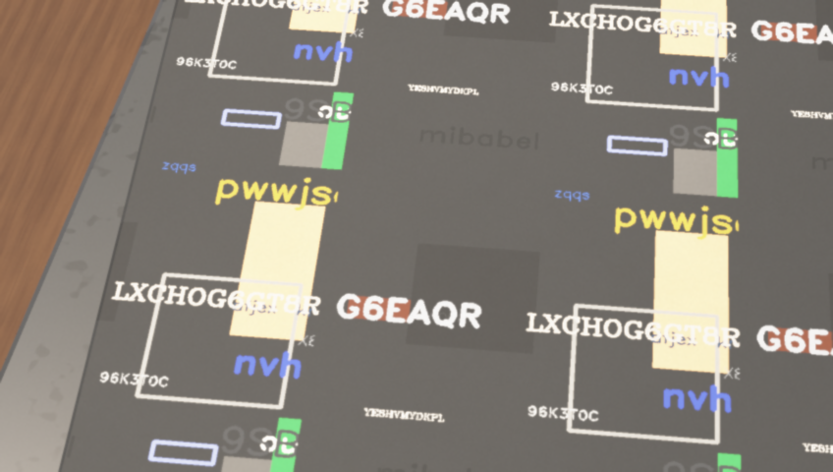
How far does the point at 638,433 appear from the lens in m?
0.329

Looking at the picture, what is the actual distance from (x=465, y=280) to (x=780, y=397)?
0.210 ft

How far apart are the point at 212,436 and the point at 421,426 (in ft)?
0.126

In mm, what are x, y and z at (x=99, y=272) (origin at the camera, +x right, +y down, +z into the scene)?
(-76, 9, 429)

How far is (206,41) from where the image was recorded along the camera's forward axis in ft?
1.275

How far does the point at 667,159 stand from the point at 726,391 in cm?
5.6

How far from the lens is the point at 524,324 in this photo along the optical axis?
34.3 cm

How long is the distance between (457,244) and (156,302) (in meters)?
0.060

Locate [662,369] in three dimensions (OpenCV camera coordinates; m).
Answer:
(0.046, 0.025, 0.337)

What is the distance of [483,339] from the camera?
1.120 feet

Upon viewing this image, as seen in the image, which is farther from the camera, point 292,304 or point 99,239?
point 99,239

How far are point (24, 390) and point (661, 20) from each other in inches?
6.54

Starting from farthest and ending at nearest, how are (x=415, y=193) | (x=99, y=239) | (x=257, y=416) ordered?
(x=99, y=239) > (x=415, y=193) > (x=257, y=416)

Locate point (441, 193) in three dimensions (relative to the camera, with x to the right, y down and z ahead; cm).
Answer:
(0.5, -0.9, 36.3)

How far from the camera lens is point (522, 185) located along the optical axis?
0.364 m

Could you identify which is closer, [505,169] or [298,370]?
[298,370]

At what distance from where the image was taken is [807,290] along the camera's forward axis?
13.68 inches

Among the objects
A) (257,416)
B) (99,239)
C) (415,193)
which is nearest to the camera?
(257,416)

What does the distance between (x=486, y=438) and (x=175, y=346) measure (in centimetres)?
6.2

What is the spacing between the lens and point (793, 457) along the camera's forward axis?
1.067 ft

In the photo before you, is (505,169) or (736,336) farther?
(505,169)

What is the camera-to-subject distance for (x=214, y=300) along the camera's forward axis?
13.68 inches

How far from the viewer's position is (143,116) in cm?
45.9
